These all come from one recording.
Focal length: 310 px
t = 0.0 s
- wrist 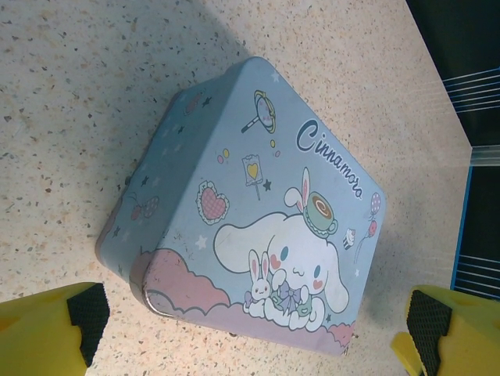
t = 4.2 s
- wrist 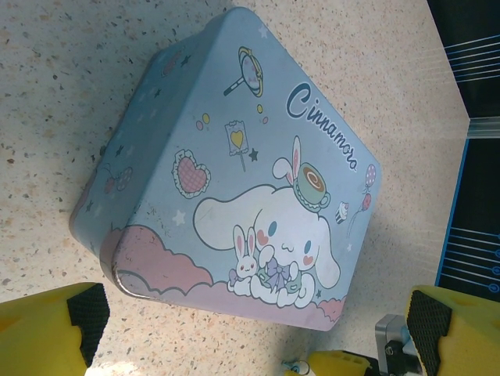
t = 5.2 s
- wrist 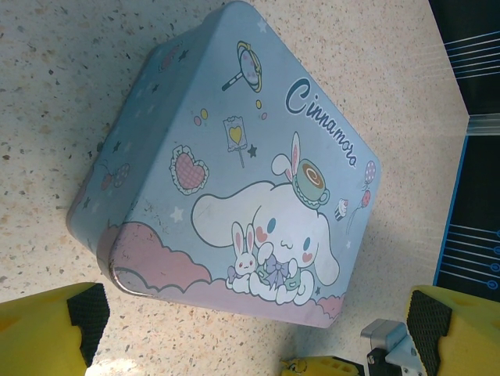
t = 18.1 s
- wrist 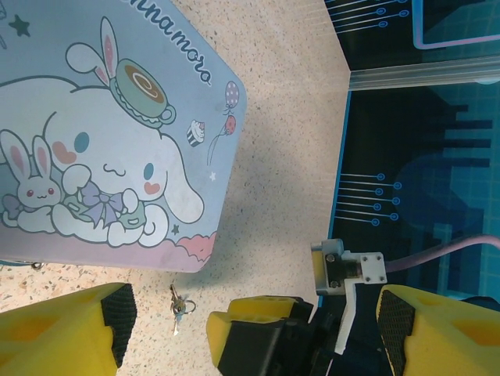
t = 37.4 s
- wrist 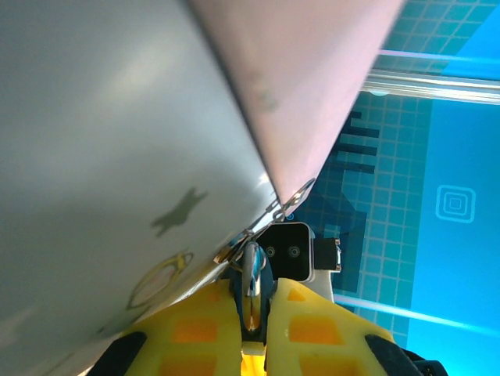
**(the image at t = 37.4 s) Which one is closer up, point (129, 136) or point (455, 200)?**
point (129, 136)

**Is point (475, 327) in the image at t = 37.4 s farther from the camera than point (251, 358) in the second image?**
yes

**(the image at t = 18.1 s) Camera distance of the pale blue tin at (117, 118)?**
12.9 centimetres

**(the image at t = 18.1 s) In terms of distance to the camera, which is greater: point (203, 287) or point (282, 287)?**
point (282, 287)

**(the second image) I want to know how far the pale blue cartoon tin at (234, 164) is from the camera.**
13.6 centimetres

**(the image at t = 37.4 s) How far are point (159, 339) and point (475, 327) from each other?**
76.2 centimetres

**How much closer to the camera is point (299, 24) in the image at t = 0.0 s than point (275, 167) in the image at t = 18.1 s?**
15.1 centimetres

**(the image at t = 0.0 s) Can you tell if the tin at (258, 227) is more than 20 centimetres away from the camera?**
no

